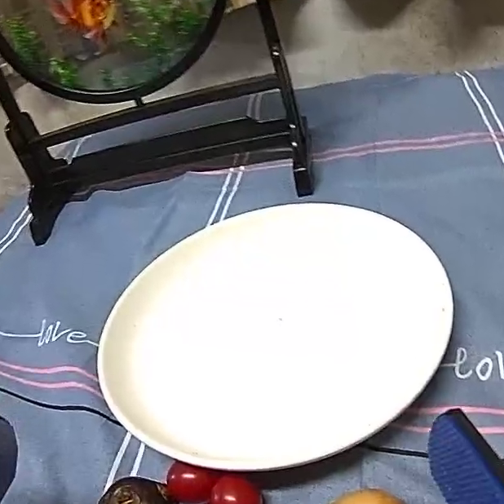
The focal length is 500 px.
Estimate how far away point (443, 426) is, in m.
0.10
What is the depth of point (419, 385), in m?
0.26
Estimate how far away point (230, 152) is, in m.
0.57
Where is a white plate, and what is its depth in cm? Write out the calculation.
Position in the image: (286, 331)
Endpoints: (100, 381), (451, 294)
Size in the image = sqrt((451 - 100)^2 + (381 - 294)^2) = 362 px
Real size ≈ 24.8 cm
Depth = focal length * real size / size in the image = 500 * 24.8 / 362 = 34.3 cm
